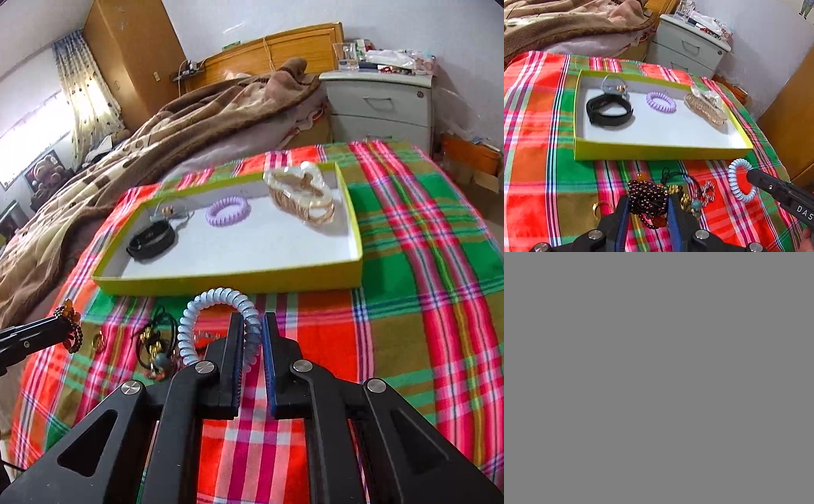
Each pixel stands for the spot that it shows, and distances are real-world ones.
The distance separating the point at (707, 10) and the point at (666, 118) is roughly 128.0 cm.
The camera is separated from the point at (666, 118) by 29.3 cm.
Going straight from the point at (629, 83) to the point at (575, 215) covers 22.9 cm.
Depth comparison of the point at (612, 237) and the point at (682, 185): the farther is the point at (682, 185).
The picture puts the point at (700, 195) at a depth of 20.8 cm.
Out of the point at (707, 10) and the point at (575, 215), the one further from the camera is the point at (707, 10).
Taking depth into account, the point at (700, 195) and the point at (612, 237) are 16.2 cm apart.
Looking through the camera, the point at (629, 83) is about 30.4 cm away.
